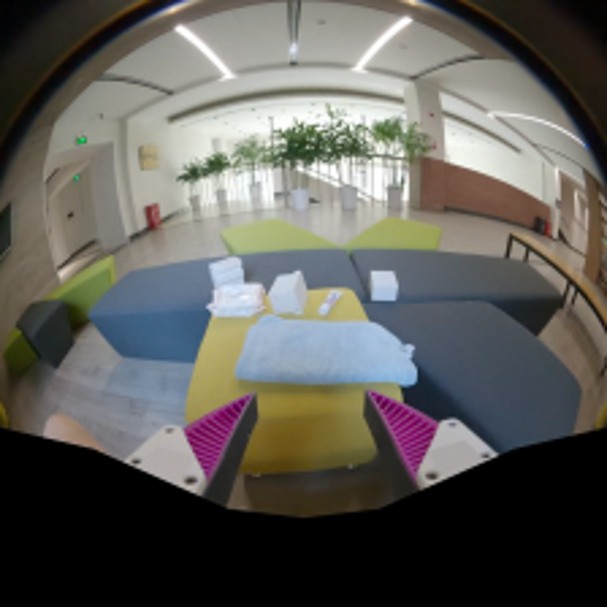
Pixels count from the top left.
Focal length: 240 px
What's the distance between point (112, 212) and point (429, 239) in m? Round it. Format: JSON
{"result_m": 5.3}
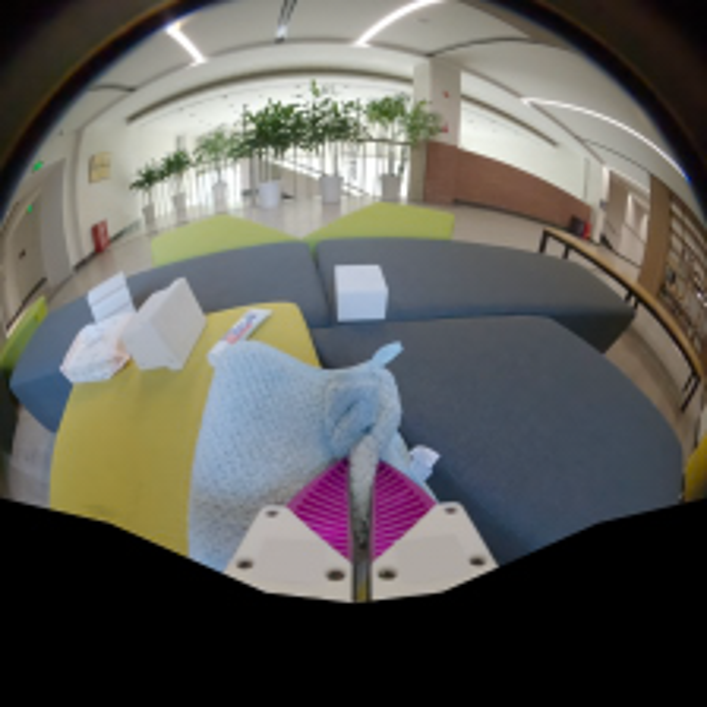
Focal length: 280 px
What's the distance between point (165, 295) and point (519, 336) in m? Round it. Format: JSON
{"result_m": 0.6}
